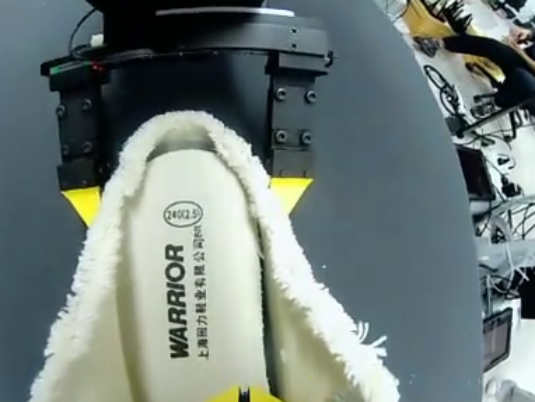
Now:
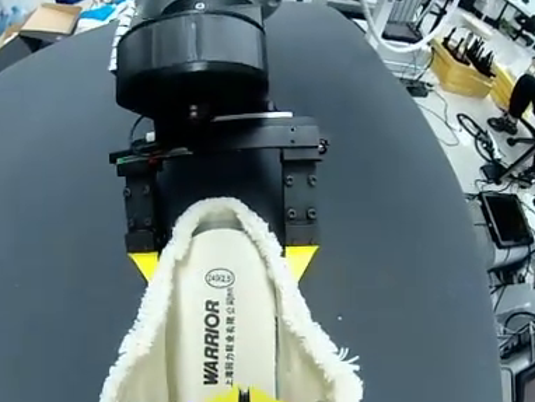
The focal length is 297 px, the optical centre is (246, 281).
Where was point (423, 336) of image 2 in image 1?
[415, 290]
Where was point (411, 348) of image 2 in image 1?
[403, 302]
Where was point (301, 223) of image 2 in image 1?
[294, 149]
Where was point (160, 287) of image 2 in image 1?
[105, 236]
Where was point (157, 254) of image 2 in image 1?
[99, 189]
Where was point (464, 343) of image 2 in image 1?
[452, 299]
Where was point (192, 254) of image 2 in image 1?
[146, 186]
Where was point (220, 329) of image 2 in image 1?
[187, 283]
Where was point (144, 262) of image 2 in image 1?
[83, 201]
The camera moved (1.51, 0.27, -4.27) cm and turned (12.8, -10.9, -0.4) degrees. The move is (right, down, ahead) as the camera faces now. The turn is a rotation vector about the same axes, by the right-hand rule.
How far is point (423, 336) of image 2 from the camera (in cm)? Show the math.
Match in image 1: (415, 290)
Lens distortion: too large to triangulate
Depth ≈ 19.4 cm
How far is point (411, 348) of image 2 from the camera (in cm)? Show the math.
Match in image 1: (403, 302)
Lens distortion: too large to triangulate
Depth ≈ 19.2 cm
